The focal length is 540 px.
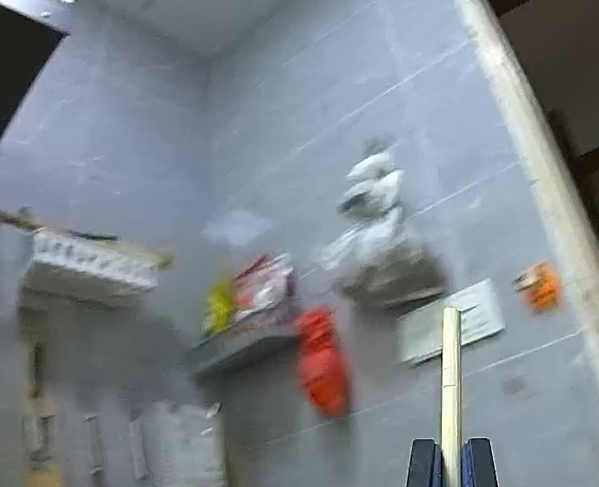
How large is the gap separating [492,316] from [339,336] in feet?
0.99

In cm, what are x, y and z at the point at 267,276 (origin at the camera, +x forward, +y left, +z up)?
(106.3, 6.4, -6.3)

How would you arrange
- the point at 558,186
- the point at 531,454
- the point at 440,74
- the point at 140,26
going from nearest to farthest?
1. the point at 531,454
2. the point at 558,186
3. the point at 440,74
4. the point at 140,26

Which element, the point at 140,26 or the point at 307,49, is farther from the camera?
the point at 140,26

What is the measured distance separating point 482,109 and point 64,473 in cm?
95.9

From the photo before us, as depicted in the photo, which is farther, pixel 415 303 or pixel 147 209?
pixel 147 209

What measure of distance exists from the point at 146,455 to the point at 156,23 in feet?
3.87

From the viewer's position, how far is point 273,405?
1046mm

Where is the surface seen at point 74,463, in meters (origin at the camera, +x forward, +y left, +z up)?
(0.812, 0.410, -0.350)

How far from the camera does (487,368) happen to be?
0.76 meters

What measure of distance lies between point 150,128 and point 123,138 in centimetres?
10.1

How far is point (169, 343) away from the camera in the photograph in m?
1.09

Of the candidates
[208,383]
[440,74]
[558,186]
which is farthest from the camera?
[208,383]

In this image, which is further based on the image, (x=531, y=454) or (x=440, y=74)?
(x=440, y=74)

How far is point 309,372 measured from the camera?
35.59 inches

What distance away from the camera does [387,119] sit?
104.0 cm

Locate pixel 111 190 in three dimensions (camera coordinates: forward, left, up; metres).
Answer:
(1.151, 0.427, 0.125)

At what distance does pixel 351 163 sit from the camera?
42.19 inches

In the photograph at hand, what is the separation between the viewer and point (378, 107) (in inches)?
41.96

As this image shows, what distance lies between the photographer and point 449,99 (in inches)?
37.43

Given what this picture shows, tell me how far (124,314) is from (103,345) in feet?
0.29

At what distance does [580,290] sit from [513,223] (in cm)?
15.6

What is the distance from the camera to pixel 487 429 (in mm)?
729
